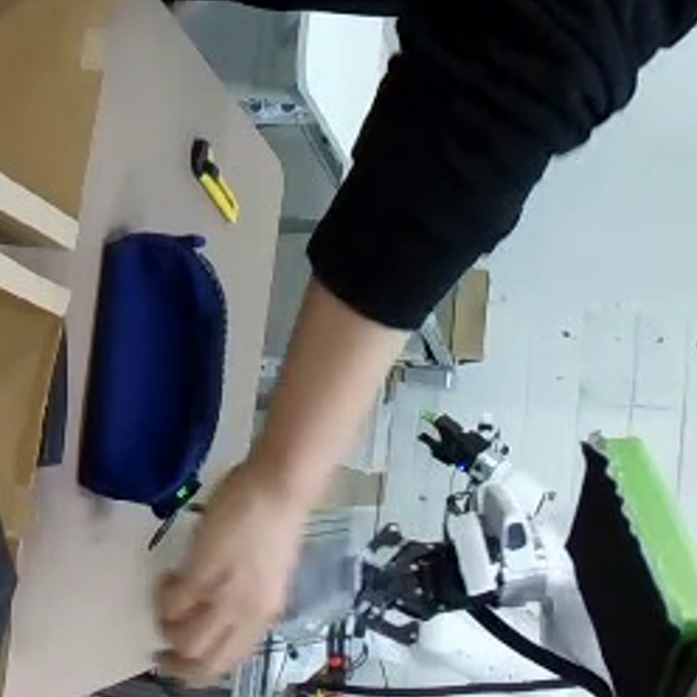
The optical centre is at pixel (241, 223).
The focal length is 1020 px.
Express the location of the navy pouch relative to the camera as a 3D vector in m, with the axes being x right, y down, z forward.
(-0.063, 0.079, 0.829)
